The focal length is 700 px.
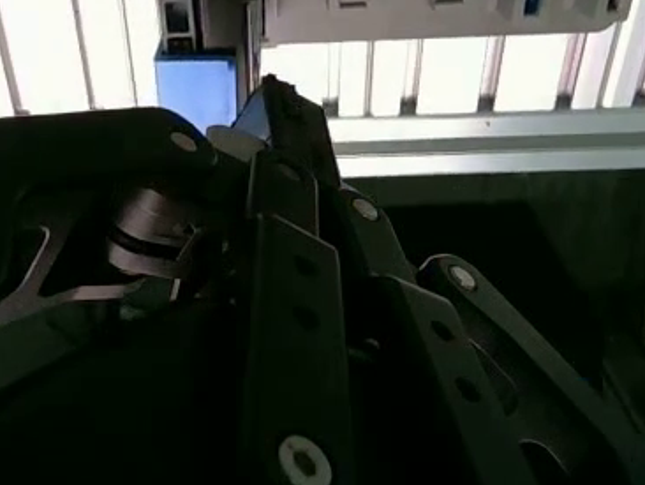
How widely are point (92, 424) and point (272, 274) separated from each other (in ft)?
0.10

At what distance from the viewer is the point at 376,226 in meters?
0.13

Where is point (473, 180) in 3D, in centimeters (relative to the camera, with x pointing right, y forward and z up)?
(28.0, 135.2, 11.9)

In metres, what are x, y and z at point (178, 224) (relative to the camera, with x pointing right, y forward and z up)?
(-0.023, 0.109, 0.003)

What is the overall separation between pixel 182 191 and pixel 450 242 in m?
1.22

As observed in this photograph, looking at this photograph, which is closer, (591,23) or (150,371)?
(150,371)

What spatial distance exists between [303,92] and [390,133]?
2.03 inches

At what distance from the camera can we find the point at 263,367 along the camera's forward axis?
75mm

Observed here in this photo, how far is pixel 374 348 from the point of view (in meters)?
0.10

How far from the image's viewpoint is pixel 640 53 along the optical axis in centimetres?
35.2

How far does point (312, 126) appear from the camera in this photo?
0.15 m

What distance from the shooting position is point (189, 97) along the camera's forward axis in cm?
17.4

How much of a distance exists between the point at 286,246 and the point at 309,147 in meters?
0.05

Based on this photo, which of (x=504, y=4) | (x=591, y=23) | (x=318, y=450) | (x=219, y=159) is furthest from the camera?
(x=591, y=23)

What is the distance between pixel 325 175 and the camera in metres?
0.14

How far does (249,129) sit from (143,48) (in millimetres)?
200

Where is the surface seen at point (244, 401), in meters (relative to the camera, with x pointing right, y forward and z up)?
(-0.008, 0.069, -0.015)

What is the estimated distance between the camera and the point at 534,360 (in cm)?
11.3

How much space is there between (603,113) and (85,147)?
0.33 metres

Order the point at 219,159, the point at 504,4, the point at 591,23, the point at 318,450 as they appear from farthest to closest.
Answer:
the point at 591,23 > the point at 504,4 > the point at 219,159 > the point at 318,450

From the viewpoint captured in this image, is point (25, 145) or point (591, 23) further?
point (591, 23)

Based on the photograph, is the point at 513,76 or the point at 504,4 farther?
the point at 513,76

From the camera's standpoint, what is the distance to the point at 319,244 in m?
0.10
